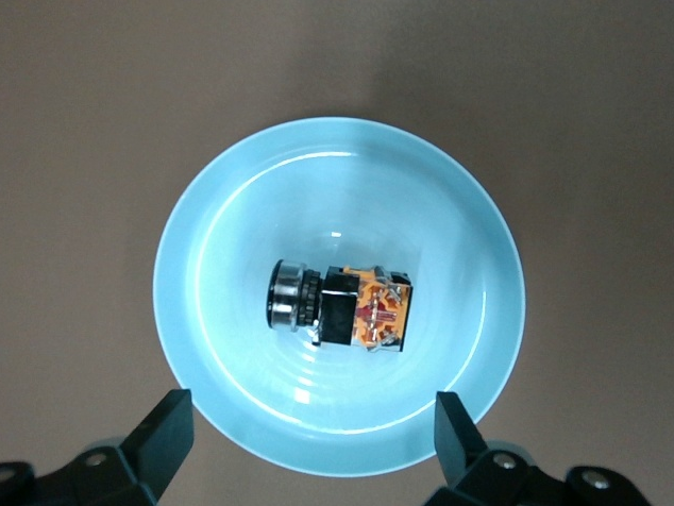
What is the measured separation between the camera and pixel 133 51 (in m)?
0.214

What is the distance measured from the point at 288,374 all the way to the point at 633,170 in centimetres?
20.3

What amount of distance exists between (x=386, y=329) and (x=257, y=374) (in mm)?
84

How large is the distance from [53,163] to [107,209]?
39 mm

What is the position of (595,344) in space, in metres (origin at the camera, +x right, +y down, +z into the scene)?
(0.136, 0.048, 0.213)

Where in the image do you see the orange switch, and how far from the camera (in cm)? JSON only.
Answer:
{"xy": [341, 306], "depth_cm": 18.6}

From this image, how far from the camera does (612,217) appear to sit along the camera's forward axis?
202 millimetres

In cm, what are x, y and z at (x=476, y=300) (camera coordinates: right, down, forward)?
(7.1, 2.4, 20.8)

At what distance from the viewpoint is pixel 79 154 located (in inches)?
8.90

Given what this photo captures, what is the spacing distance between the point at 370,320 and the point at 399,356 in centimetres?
4.5

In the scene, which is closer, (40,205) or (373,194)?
(373,194)

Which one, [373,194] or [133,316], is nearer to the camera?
[373,194]

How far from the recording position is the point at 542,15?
19.1 centimetres

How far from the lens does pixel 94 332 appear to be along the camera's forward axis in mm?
243

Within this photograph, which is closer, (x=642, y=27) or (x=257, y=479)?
(x=642, y=27)

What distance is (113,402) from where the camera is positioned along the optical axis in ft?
0.818

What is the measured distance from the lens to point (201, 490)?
253 mm

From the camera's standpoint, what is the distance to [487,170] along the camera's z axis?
20.5cm
